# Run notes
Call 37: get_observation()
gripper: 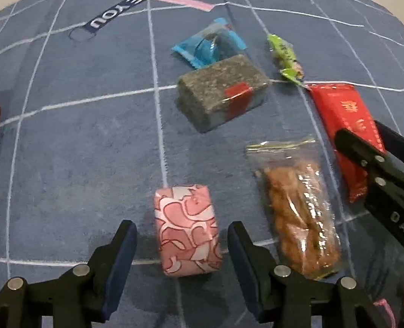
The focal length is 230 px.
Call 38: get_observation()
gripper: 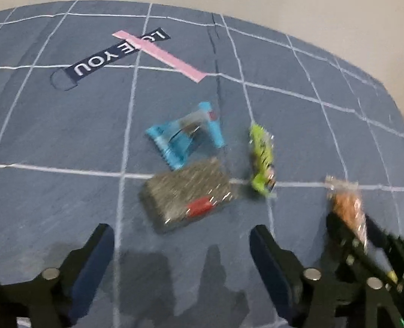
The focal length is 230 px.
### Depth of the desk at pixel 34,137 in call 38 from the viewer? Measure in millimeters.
About 163mm from the camera.

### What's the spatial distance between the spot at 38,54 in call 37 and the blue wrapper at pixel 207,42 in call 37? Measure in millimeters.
I'd say 184mm.

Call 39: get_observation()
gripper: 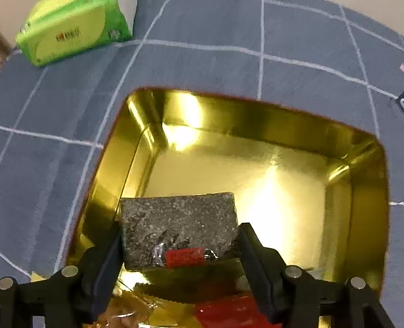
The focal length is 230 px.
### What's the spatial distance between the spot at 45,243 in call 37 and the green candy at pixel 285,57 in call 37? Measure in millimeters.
That's roughly 238mm.

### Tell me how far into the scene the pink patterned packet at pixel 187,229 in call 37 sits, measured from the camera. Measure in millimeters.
113mm, roughly.

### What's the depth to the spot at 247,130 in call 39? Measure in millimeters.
The depth is 161mm.

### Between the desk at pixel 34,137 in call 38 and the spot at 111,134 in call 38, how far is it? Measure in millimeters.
About 72mm apart.

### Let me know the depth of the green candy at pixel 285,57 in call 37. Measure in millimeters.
181mm or so.

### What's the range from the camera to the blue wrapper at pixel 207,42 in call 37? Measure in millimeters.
I'd say 170mm.

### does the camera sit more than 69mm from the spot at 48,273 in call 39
yes

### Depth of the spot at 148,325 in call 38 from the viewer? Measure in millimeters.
Close to 130mm.

